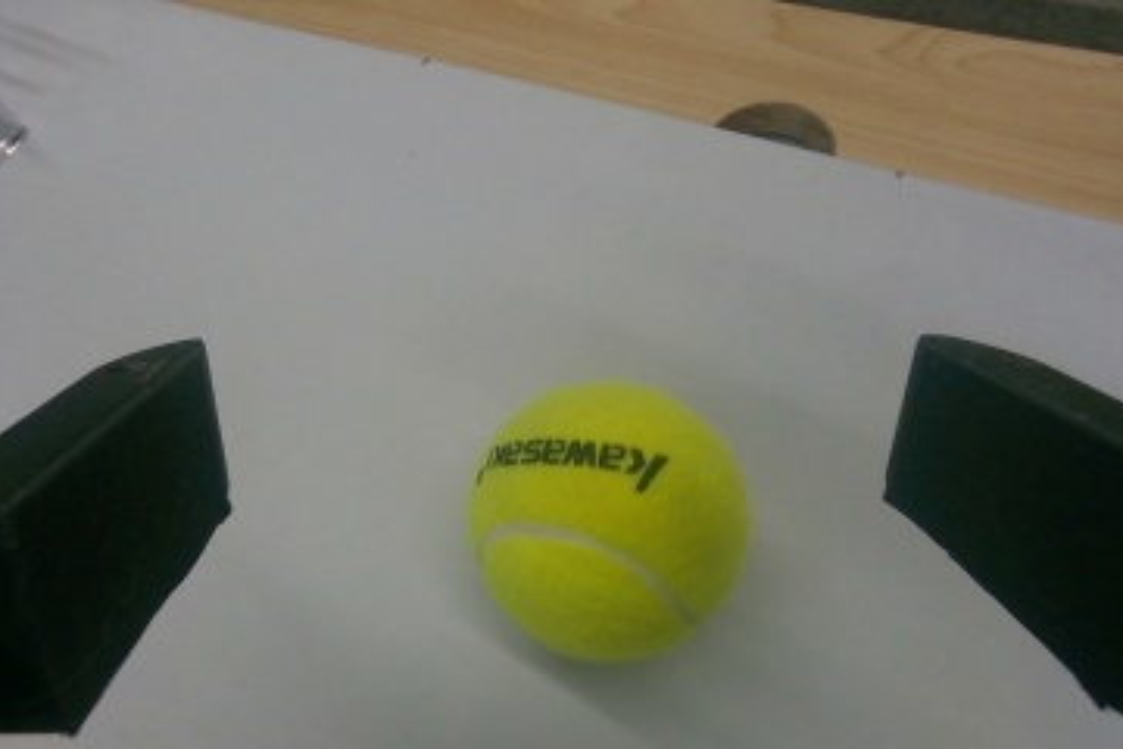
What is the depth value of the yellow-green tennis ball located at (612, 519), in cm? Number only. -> 13.6
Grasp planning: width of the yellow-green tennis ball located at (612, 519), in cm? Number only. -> 5.9
